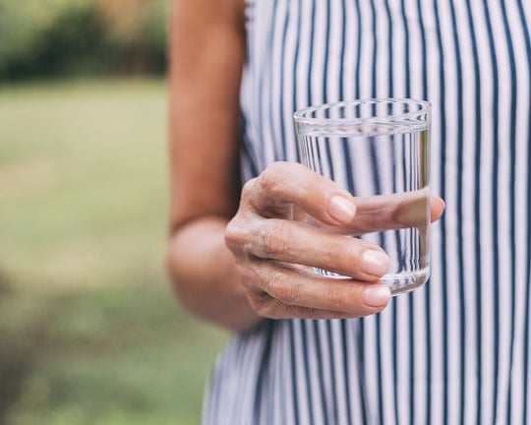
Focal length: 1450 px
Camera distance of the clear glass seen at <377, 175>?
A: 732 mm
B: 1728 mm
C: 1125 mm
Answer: A
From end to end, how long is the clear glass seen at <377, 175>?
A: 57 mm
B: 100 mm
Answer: B
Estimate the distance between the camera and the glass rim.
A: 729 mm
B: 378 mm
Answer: A
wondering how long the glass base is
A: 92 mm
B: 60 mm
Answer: B
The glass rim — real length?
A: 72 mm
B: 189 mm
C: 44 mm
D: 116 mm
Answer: A
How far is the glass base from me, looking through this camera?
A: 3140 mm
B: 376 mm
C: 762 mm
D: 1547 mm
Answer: C
